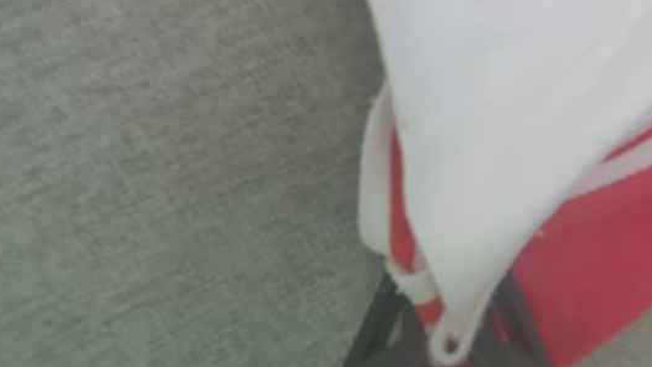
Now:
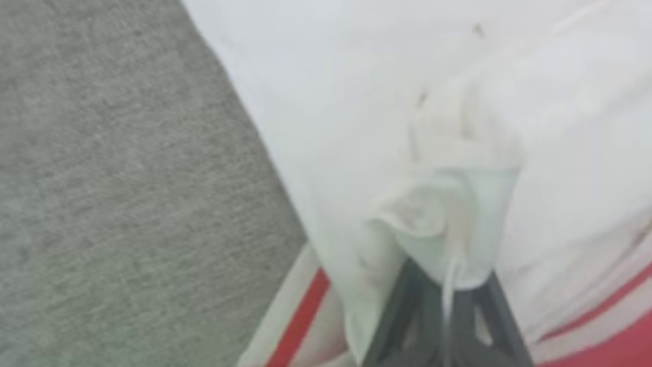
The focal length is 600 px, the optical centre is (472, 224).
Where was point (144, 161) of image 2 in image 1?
[120, 4]
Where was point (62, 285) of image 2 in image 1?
[34, 168]
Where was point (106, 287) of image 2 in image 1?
[91, 170]
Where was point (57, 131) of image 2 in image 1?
out of view
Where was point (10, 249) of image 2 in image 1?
out of view
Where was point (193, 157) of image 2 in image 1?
out of view
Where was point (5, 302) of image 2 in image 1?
out of view
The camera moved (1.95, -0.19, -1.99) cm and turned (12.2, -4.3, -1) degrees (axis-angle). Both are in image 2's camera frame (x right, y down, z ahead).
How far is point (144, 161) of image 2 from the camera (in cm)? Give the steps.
Match in image 1: (120, 4)
Lens distortion: too large to triangulate
Estimated depth: about 12.1 cm
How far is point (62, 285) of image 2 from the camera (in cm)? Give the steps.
Match in image 1: (34, 168)
Lens distortion: too large to triangulate
Estimated depth: about 11.5 cm
